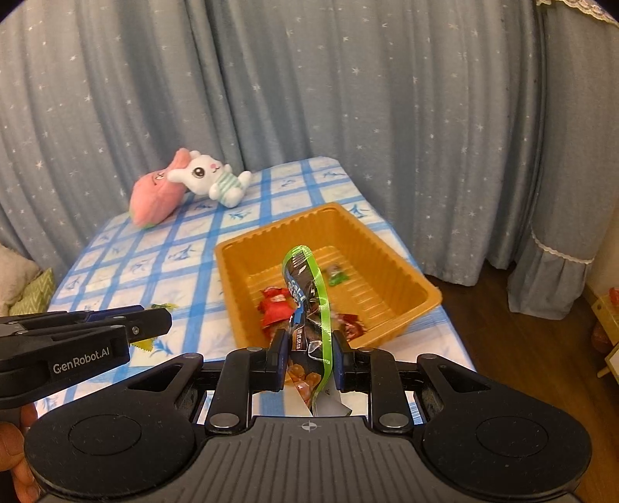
[INFO] depth of point (x=537, y=230): 94.7 cm
[INFO] depth of point (x=296, y=236): 47.3 cm
[INFO] depth of point (x=228, y=303): 33.6 cm
[INFO] depth of point (x=168, y=412): 5.6 cm
[INFO] depth of point (x=416, y=142): 96.4 cm
[INFO] depth of point (x=534, y=279): 98.8 cm
